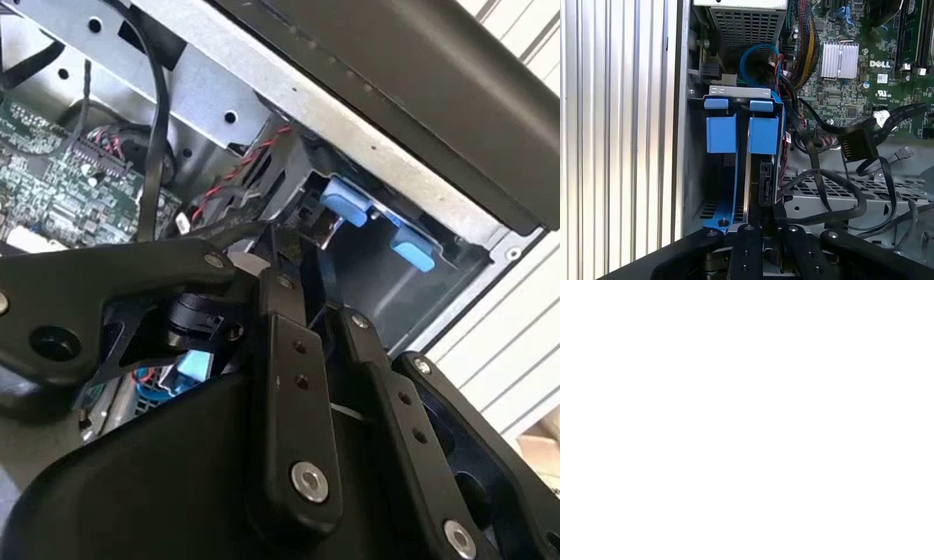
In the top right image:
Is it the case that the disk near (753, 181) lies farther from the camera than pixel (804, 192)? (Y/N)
N
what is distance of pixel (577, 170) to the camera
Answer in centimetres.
Roughly 33.4 centimetres
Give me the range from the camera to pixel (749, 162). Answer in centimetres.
Roughly 17.4 centimetres
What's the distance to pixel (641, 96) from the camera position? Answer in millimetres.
Roughly 324 millimetres
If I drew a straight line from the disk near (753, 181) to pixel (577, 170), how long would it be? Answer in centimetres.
Roughly 29.8 centimetres
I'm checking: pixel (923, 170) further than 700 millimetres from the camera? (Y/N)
N
